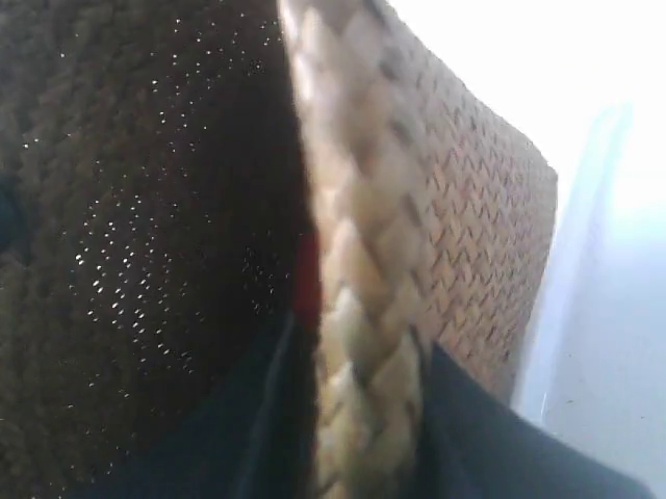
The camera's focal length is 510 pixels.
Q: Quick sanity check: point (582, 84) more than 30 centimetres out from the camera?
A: Yes.
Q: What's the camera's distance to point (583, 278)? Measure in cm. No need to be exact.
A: 35 centimetres.
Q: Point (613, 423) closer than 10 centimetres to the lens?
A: No.
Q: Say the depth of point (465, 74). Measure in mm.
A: 519 millimetres.
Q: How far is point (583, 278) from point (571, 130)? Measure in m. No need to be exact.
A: 0.14 metres.
